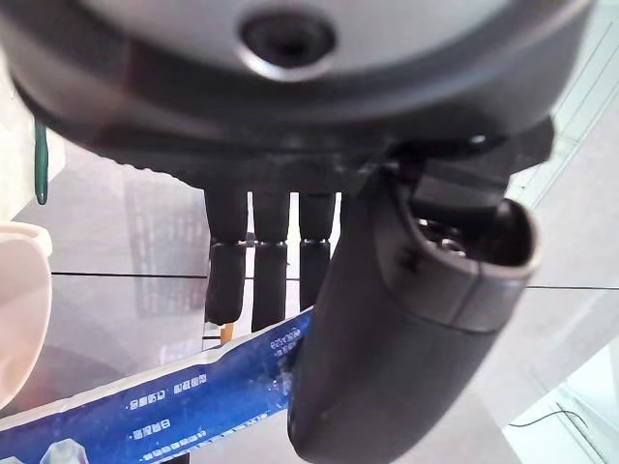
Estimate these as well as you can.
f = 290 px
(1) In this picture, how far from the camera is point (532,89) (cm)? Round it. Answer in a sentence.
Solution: Along the camera's viewing axis, point (532,89) is 5 cm out.
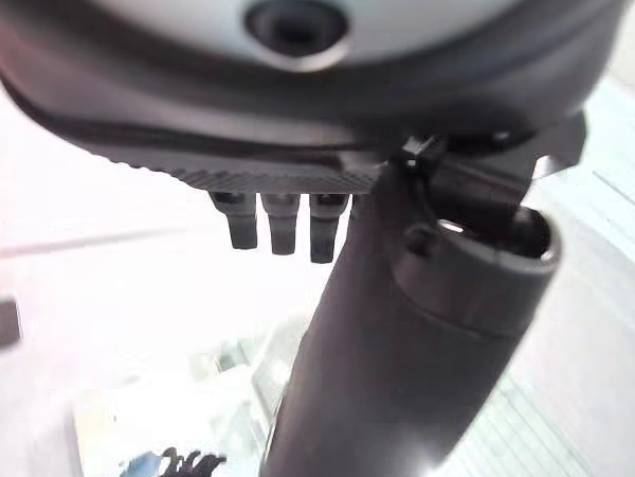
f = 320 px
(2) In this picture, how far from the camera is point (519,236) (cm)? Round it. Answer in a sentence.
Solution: Along the camera's viewing axis, point (519,236) is 6 cm out.
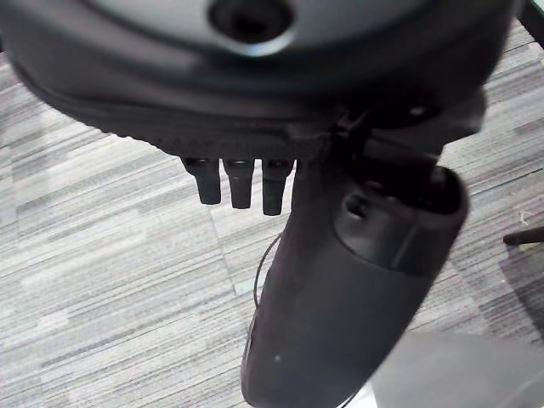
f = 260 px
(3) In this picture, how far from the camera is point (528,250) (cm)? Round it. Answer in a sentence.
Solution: Along the camera's viewing axis, point (528,250) is 60 cm out.
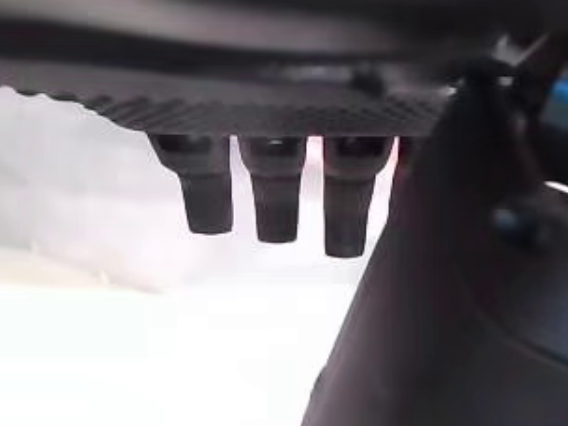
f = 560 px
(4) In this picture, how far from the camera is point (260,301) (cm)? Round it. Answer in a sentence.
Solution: Along the camera's viewing axis, point (260,301) is 62 cm out.
